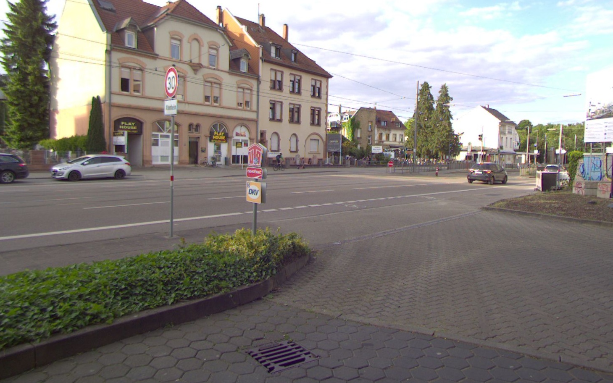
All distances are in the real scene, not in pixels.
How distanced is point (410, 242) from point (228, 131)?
117 ft

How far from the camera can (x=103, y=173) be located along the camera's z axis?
25.4 metres

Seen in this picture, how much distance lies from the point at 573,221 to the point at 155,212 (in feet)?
36.1

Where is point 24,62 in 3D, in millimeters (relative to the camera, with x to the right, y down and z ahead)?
(-25922, -11397, 37805)

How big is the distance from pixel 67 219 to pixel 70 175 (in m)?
15.9

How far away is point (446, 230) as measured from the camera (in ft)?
30.8

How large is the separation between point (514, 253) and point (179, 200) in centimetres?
1052

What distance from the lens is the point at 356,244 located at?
820 cm

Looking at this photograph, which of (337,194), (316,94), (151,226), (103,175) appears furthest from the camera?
(316,94)

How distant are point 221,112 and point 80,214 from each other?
1216 inches

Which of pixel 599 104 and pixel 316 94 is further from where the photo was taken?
pixel 316 94

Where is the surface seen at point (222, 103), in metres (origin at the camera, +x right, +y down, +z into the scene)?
(-8.36, -8.44, 40.82)

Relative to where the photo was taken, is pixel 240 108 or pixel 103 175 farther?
pixel 240 108

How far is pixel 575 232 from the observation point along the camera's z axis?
8984 mm

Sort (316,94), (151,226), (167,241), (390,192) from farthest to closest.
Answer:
(316,94)
(390,192)
(151,226)
(167,241)

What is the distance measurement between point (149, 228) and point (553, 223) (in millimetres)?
9663

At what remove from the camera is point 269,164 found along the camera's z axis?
4416 cm

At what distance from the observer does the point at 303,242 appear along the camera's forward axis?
8216mm

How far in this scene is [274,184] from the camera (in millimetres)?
21413

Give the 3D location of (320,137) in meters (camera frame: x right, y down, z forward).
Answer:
(1.82, -6.69, 53.18)

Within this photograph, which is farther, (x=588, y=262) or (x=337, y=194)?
(x=337, y=194)

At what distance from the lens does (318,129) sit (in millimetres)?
52612

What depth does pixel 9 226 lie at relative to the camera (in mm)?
9188
